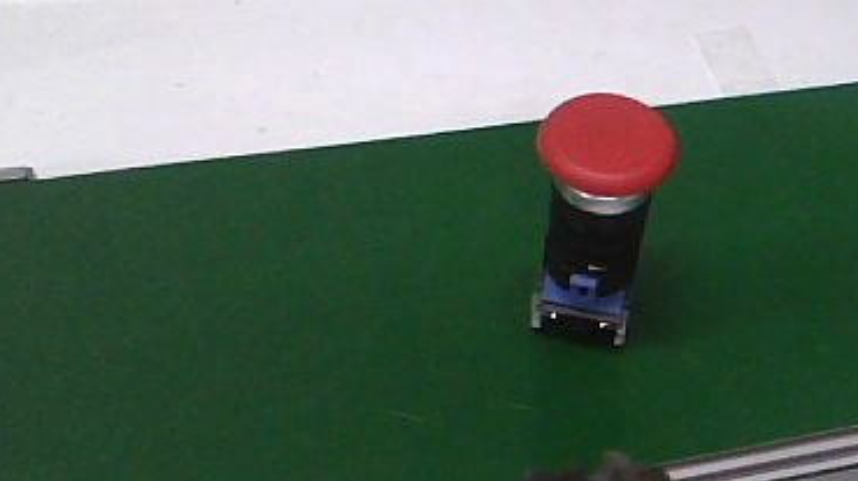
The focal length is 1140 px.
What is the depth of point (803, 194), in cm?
40.7
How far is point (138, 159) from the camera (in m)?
0.480
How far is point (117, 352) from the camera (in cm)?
34.1
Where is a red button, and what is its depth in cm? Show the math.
Position in the image: (605, 142)
Edge pixels: (538, 144), (677, 144)
Size in the image = 677 - 538 = 139 px
Actual size ≈ 3.7 cm
Depth = focal length × actual size / size in the image = 1140 × 3.7 / 139 = 30.3 cm
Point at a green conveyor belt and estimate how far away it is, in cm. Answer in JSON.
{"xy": [119, 370], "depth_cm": 33.7}
